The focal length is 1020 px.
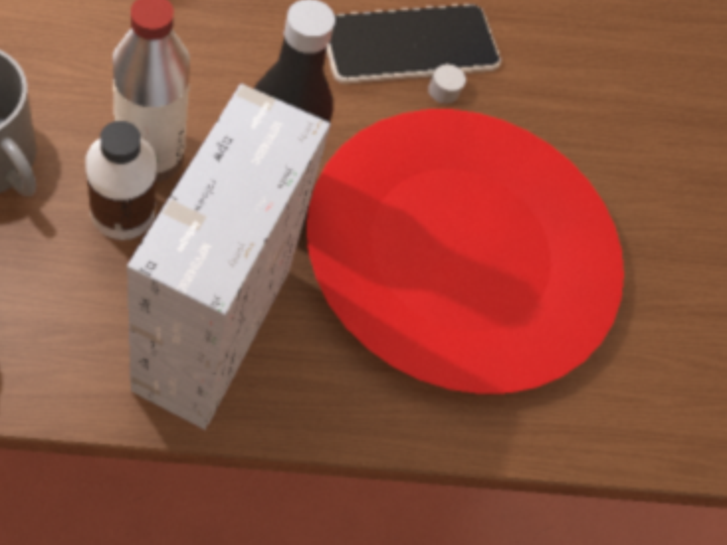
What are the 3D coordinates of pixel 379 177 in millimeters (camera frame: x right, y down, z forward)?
(13, -80, 861)

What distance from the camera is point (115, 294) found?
2.554 ft

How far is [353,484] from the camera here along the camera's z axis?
147.0 cm

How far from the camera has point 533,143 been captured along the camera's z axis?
0.898 m

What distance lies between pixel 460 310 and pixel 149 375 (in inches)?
10.20

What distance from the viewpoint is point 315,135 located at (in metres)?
0.624

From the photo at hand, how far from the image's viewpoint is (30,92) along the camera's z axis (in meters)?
0.843

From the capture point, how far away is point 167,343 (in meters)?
0.635

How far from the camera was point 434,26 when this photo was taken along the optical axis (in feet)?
3.100

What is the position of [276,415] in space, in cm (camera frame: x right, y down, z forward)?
(-6.5, 10.5, 76.3)

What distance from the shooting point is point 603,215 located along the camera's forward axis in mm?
877

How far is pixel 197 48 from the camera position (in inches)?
35.26

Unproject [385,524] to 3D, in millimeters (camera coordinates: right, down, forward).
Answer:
(26, 345, 1455)
